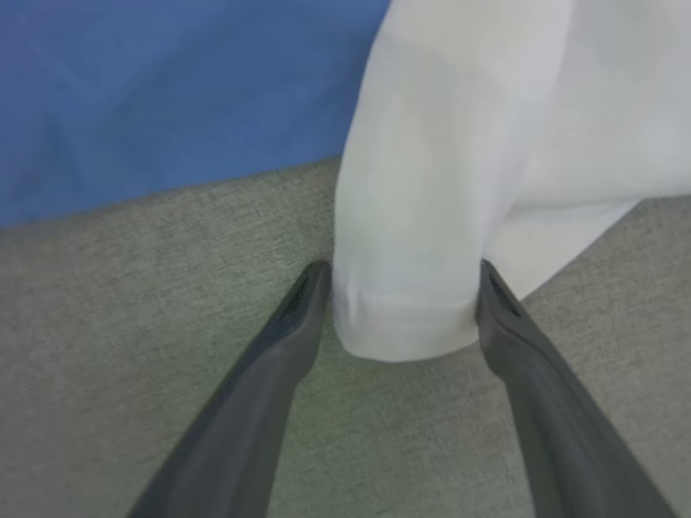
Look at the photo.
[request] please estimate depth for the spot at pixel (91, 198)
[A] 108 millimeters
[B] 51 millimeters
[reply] A
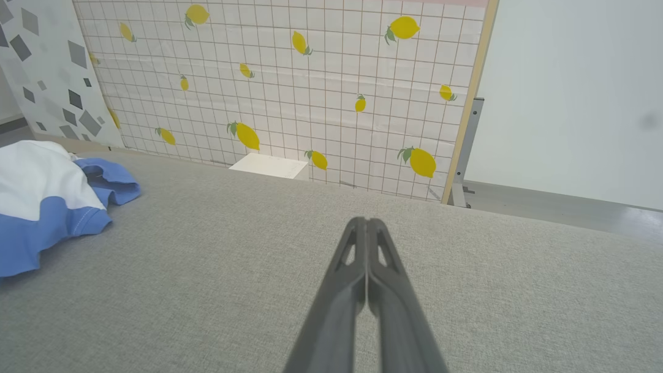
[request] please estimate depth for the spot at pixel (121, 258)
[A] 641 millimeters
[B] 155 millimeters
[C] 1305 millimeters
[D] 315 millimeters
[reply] D
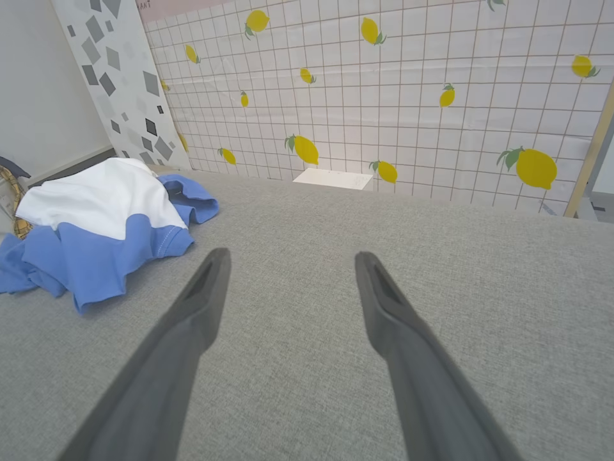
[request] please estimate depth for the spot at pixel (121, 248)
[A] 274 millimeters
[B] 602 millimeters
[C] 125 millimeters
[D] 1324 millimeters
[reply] A
